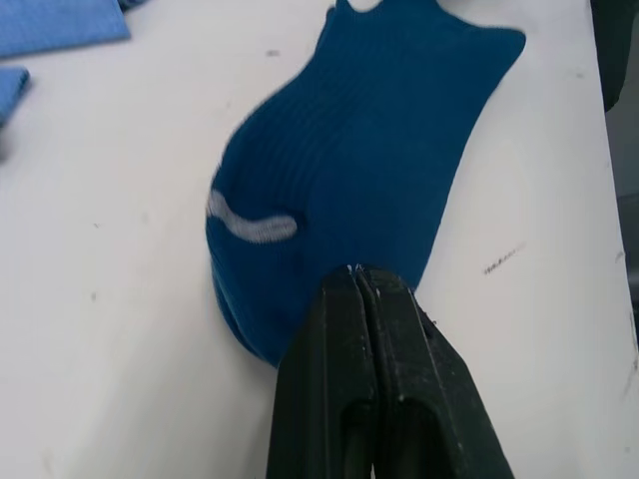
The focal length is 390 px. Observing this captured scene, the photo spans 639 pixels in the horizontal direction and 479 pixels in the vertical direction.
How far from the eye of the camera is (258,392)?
4.32 inches

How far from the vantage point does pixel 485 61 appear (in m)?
0.181

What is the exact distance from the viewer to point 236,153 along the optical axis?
0.126 m

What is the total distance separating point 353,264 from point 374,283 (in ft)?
0.118

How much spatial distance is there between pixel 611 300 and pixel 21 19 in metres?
0.303

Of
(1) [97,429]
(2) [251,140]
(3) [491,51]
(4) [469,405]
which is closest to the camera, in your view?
(4) [469,405]

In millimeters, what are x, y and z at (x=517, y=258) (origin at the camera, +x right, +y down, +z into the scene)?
(70, 7, 138)

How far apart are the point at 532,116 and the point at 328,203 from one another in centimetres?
12.2

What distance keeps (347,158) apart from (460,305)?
0.062 metres

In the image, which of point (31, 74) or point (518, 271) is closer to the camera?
point (518, 271)

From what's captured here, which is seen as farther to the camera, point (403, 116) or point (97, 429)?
point (403, 116)

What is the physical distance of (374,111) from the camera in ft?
0.512

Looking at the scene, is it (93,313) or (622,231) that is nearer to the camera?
(93,313)

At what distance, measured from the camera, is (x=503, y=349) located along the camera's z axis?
12.0cm

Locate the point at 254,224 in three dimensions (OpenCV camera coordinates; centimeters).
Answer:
(-2.0, -0.5, 11.9)

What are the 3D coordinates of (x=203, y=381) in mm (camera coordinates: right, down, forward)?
(-33, 40, 111)

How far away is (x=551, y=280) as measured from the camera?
0.134 metres

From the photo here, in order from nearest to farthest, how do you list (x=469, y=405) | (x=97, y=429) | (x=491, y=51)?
(x=469, y=405) → (x=97, y=429) → (x=491, y=51)

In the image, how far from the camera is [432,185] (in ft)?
0.458

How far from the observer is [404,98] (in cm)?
16.4

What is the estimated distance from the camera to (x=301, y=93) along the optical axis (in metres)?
0.160

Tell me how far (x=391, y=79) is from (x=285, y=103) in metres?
0.052

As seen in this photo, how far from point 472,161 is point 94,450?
16.1 cm
